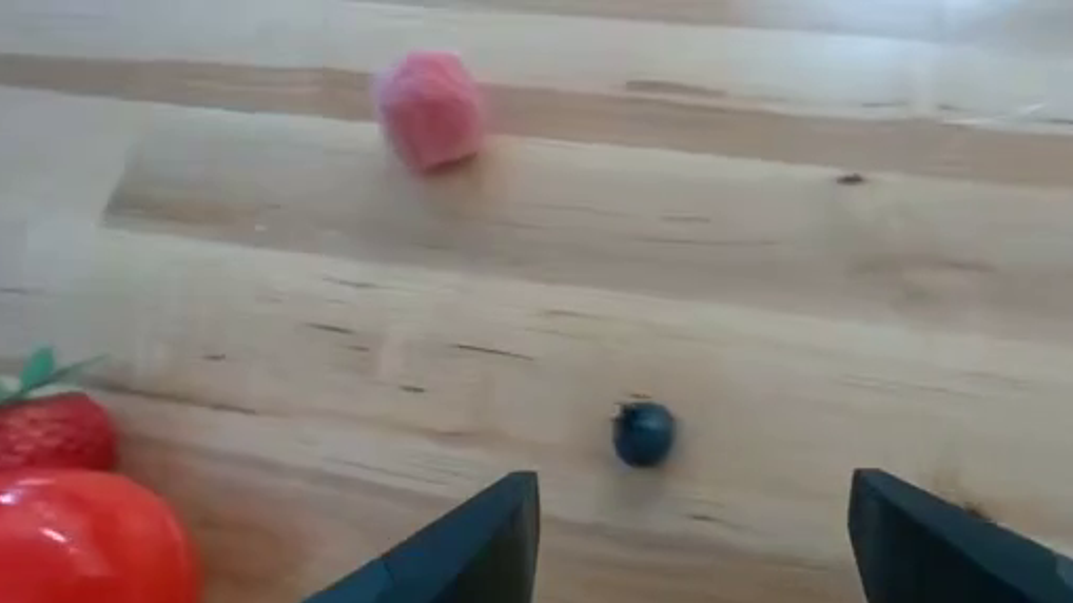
**Which one is farther, camera-wise: the red tomato or the pink berry seen at (431, 106)? Answer in a sentence.**
The pink berry is further away.

**To grasp the small dark blue berry seen at (641, 435), what opening width is needed? Tell me briefly.**
Looks like 1.5 centimetres.

**Measure the width of the pink berry seen at (431, 106) from the image. Tell me briefly.**
Looks like 2.7 centimetres.

**Roughly how far is the red tomato seen at (57, 559) from the small dark blue berry seen at (641, 435) in the actual scene? Tell me briefly.**
Straight line: 11.3 centimetres.

**What's the depth to the small dark blue berry seen at (641, 435)? Tell me briefly.**
Estimated at 15.3 centimetres.

